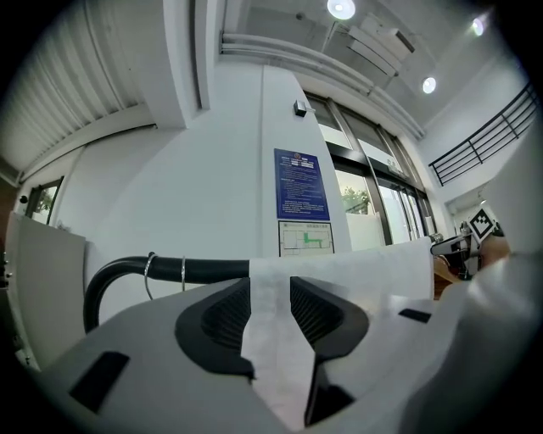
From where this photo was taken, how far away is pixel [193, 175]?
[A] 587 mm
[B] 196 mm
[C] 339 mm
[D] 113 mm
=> A
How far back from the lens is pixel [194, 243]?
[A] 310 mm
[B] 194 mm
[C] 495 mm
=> C
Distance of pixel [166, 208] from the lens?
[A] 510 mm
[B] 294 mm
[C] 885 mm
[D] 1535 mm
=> A
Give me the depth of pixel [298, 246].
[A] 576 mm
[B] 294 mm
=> A
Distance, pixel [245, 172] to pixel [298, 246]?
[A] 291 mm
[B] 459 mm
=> B
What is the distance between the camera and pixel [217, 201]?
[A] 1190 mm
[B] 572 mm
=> B
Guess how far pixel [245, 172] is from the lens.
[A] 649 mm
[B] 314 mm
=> A
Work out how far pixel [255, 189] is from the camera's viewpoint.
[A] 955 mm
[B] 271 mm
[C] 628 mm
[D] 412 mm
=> C
